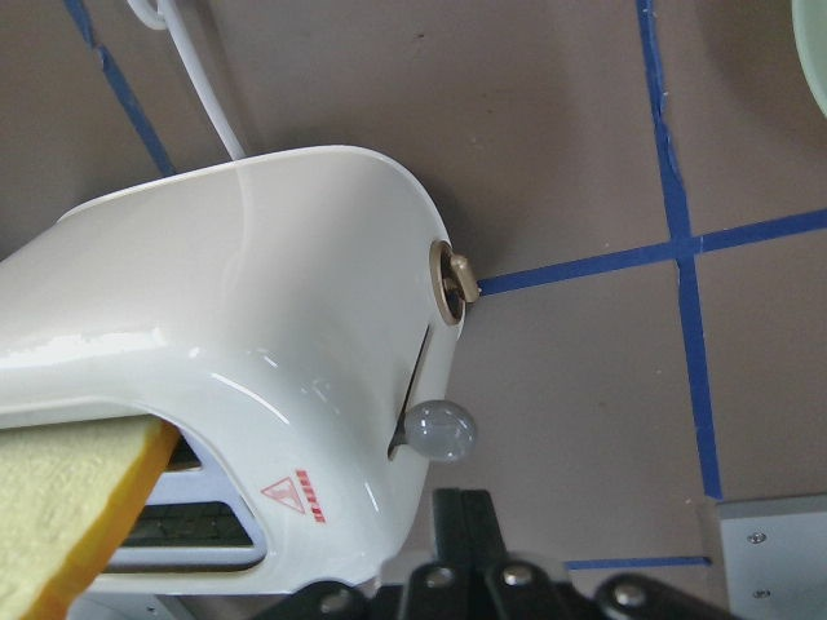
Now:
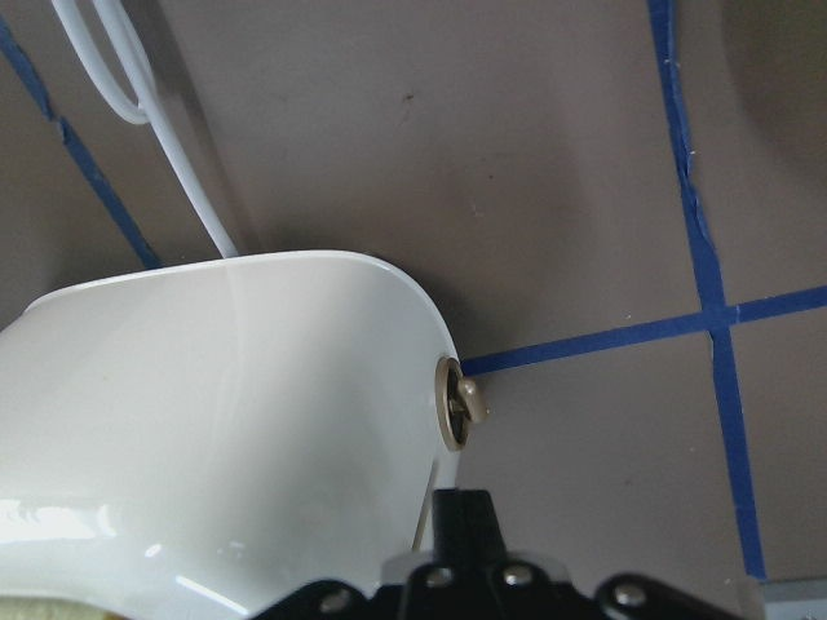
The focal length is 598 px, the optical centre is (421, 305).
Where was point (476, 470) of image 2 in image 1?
[465, 392]
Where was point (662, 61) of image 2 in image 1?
[641, 10]
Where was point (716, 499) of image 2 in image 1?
[679, 420]
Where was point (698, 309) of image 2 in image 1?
[667, 238]
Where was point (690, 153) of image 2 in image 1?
[663, 94]
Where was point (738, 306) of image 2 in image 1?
[702, 237]
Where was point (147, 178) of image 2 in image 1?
[179, 106]
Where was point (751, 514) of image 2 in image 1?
[709, 435]
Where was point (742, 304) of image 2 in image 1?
[705, 235]
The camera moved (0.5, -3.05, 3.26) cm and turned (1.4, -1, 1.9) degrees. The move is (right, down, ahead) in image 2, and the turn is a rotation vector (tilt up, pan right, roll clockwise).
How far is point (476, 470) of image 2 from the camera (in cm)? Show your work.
In image 1: (465, 392)
Lens distortion: small
Corrected for the turn = (465, 392) rotated by (-1.4, 1, -1.9) degrees = (479, 405)
Shift in y = 405 − 470 = -65 px
Pixels from centre = 405 − 305 = 100 px
Depth = (focal length × move down − pixels from centre × move ahead) ÷ shift = (598 × (-3.05) − 100 × 3.26) ÷ (-65) = (-1823.9 − 326) ÷ (-65) = -2149.9 ÷ (-65) = 33.1 cm
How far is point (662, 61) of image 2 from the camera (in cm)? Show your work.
In image 1: (641, 10)
Lens distortion: small
Corrected for the turn = (641, 10) rotated by (-1.4, 1, -1.9) degrees = (641, 19)
Shift in y = 19 − 61 = -42 px
Pixels from centre = 19 − 305 = -286 px
Depth = (focal length × move down − pixels from centre × move ahead) ÷ shift = (598 × (-3.05) − (-286) × 3.26) ÷ (-42) = (-1823.9 − (-932.36)) ÷ (-42) = -891.54 ÷ (-42) = 21.2 cm
